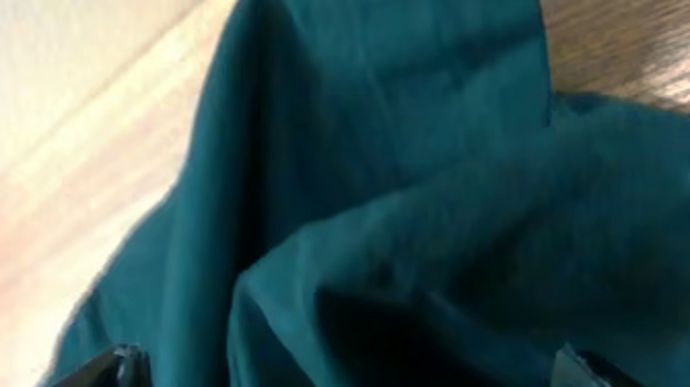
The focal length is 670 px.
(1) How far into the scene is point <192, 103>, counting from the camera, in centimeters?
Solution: 34.0 cm
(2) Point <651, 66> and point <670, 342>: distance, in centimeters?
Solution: 6.5 cm
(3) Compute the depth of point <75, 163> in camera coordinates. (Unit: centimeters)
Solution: 45.3 cm
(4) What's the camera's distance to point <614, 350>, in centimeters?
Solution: 15.2 cm
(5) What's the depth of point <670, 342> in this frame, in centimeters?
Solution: 14.6 cm
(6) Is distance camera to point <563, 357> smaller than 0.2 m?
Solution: yes
